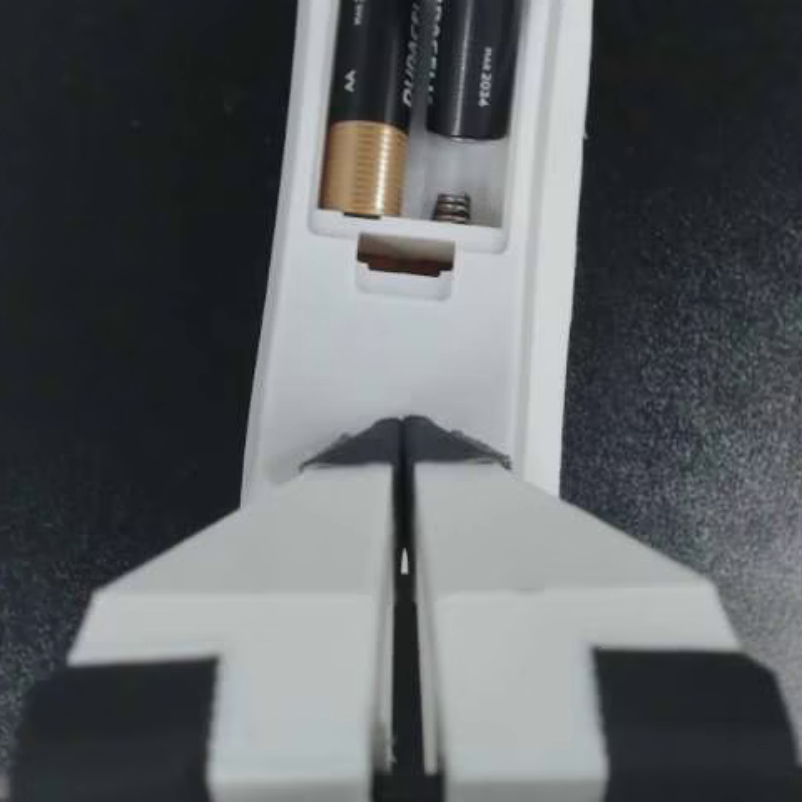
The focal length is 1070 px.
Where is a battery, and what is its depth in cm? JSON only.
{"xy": [475, 37], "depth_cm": 17.5}
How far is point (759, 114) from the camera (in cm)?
19.9
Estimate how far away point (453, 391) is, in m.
0.17
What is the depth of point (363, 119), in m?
0.18
